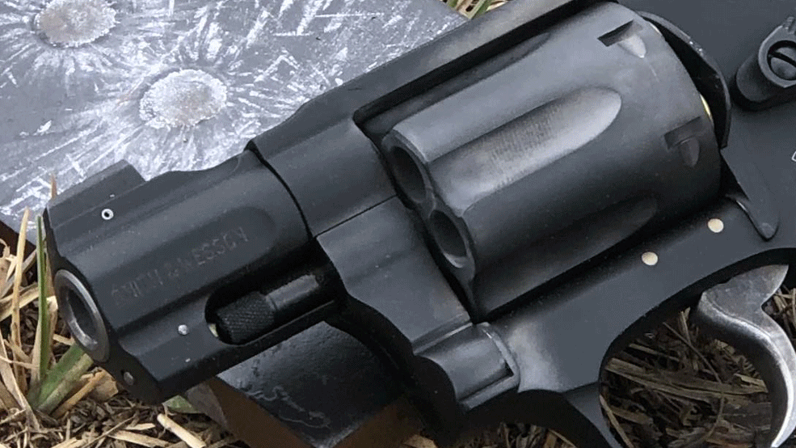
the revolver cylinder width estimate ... 2.8 cm
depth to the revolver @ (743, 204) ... 32.0 cm
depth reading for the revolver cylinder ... 30.6 cm
